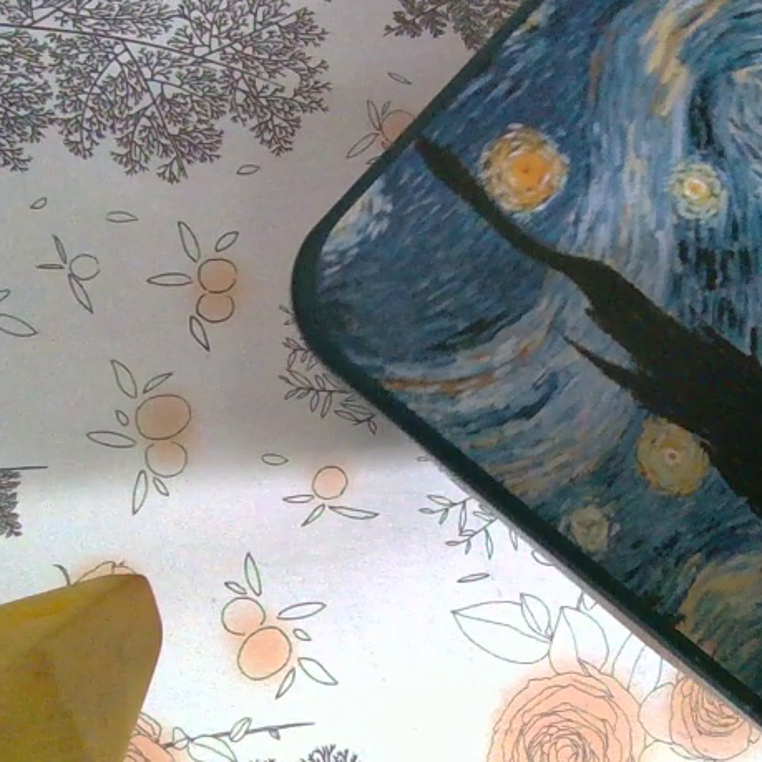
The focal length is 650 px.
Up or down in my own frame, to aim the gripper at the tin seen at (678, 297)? up
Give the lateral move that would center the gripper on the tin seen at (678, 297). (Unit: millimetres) 30 to the right
